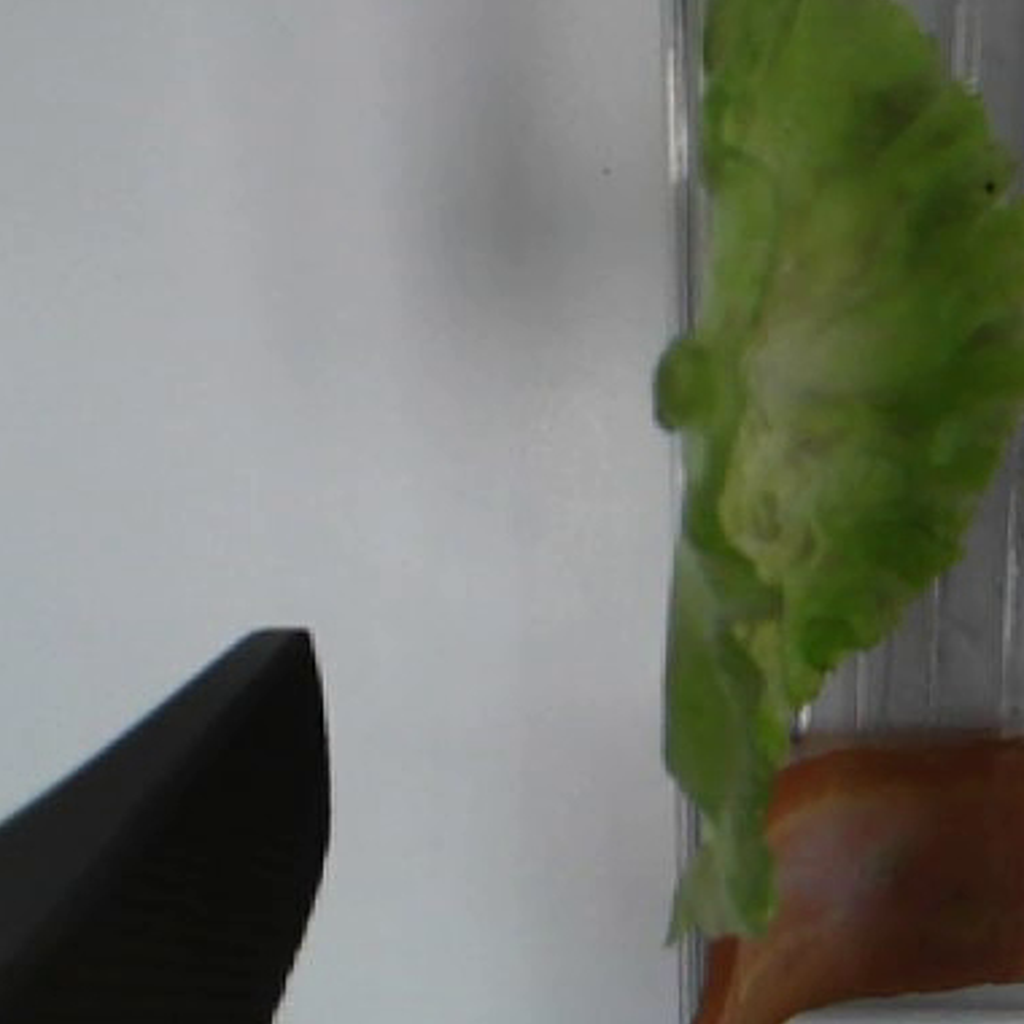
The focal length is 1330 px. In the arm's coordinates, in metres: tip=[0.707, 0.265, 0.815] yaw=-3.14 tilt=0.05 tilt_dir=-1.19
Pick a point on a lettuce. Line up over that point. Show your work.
Lettuce: at (852, 378)
Where the gripper would land: (678, 408)
Offset right in the picture ~ 0.025 m
Offset up in the picture ~ 0.009 m
Picture right, in the arm's axes = (cos(yaw), sin(yaw)) = (cos(-3.14), sin(-3.14)) = (-1.000, -0.002)
Picture up, in the arm's axes = (-sin(yaw), cos(yaw)) = (0.002, -1.000)
Move = offset right * picture right + offset up * picture up = 0.025 * (-1.000, -0.002) + 0.009 * (0.002, -1.000) = (-0.025, -0.009) m
New position = tip + move = (0.707, 0.265) + (-0.025, -0.009) = (0.682, 0.256) m
Distance to move = sqrt((-0.025)**2 + (-0.009)**2) = 0.027 m
Lined up before moving (within 0.02 m)? 0.027 >= 0.02, so no
